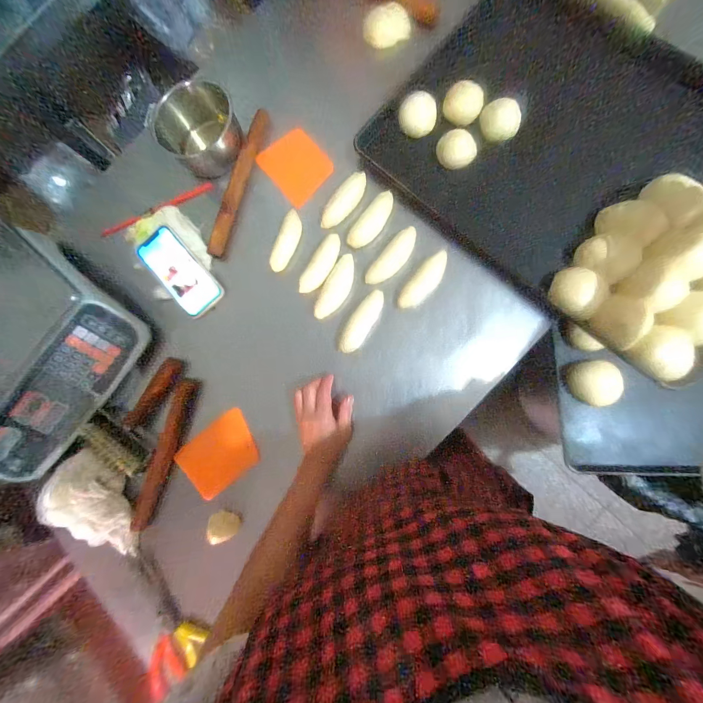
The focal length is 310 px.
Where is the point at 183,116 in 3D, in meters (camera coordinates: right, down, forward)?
(-0.290, -0.406, 0.541)

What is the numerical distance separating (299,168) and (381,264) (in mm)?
259

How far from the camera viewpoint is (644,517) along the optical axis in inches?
24.66

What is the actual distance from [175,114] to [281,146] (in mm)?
180

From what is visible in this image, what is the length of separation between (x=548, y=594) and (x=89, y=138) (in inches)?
67.96

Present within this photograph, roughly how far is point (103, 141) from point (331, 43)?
3.041ft

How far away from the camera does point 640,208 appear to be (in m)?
0.43

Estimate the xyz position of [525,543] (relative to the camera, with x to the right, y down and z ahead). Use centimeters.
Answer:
(11.3, 12.4, 20.3)

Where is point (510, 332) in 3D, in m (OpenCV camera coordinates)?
(0.239, -0.028, 0.471)

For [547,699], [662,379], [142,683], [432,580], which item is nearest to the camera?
[547,699]

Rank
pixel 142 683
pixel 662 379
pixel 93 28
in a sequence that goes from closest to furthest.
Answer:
pixel 662 379 < pixel 142 683 < pixel 93 28

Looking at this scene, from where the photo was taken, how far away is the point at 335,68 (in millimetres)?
1167

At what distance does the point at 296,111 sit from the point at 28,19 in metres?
0.77

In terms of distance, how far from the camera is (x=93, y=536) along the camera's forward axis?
0.51 m

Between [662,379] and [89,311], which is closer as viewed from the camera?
[662,379]

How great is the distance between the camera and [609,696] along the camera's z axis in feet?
0.44

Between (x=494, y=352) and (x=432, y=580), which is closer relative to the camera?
(x=432, y=580)

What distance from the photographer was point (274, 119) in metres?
1.22

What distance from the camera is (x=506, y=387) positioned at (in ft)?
2.36

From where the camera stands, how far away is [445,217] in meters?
0.49

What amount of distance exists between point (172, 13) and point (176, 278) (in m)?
1.03

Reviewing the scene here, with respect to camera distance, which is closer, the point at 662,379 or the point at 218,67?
the point at 662,379

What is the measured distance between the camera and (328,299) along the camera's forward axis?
503 mm
